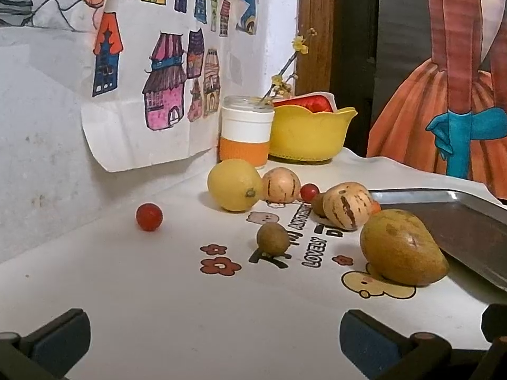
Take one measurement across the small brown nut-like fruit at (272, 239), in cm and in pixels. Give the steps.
Actual size: about 2.8 cm
Edge pixels: (267, 223), (277, 255)
Apparent size = sqrt((277 - 267)^2 + (255 - 223)^2) = 34 px
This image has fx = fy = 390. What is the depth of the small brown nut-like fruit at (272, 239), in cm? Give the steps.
Depth = focal length * actual size / apparent size = 390 * 2.8 / 34 = 32.1 cm
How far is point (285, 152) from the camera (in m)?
0.66
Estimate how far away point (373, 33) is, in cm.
88.8
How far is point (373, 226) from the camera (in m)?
0.28
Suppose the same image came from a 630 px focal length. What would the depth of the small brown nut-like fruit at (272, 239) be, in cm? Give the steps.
Depth = focal length * actual size / apparent size = 630 * 2.8 / 34 = 51.9 cm
